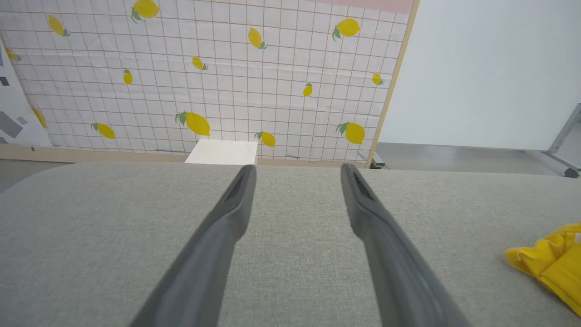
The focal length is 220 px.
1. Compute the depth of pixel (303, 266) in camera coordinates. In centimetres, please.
The z-distance from the camera to pixel (303, 266) is 20.2 cm.
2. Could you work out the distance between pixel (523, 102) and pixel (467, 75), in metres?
A string stretched from pixel (523, 102) to pixel (467, 75) would measure 0.382 m.
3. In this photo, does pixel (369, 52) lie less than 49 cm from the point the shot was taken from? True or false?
False.
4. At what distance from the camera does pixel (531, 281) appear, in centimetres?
In camera coordinates, pixel (531, 281) has a depth of 20.0 cm.
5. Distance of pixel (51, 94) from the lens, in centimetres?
Relative to the camera, pixel (51, 94) sits at a depth of 73.1 cm.
